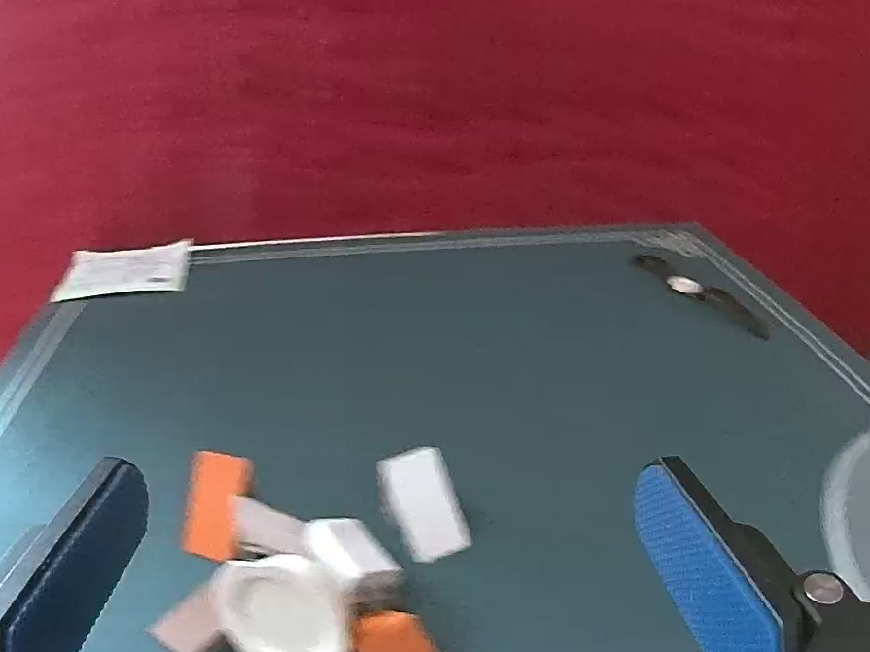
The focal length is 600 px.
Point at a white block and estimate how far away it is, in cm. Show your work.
Pixel: (424, 504)
Endpoints: (389, 517), (456, 493)
Span in the image = sqrt((456 - 389)**2 + (517 - 493)**2) = 71 px
Actual span ~ 3.8 cm
Distance from the camera = focal length * actual span / span in the image = 600 * 3.8 / 71 = 32.1 cm
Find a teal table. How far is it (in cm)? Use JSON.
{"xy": [490, 383], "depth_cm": 43.8}
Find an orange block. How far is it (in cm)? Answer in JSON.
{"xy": [218, 504], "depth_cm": 29.9}
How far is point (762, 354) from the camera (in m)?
0.448
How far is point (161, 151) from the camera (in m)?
0.646
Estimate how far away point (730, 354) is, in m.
0.452
